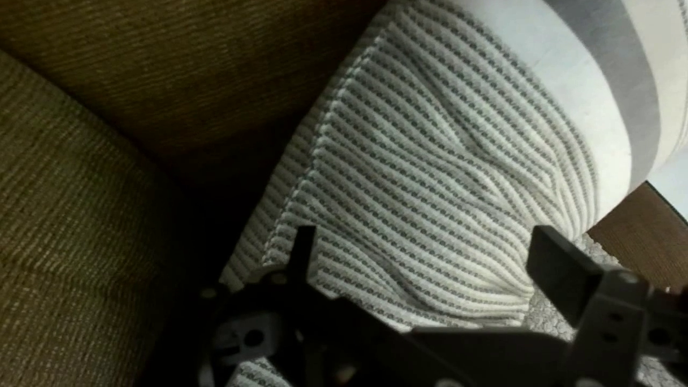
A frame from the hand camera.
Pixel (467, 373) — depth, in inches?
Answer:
3.2 inches.
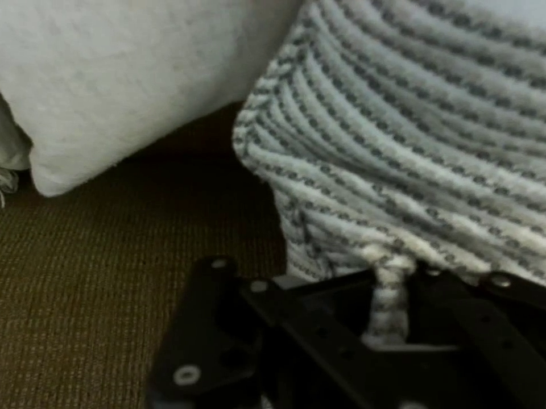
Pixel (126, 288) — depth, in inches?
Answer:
10.3 inches.
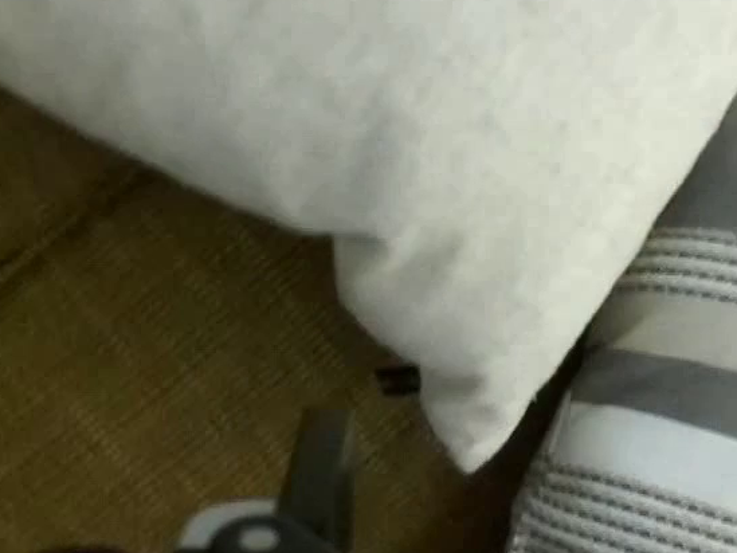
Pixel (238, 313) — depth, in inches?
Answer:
15.4 inches.
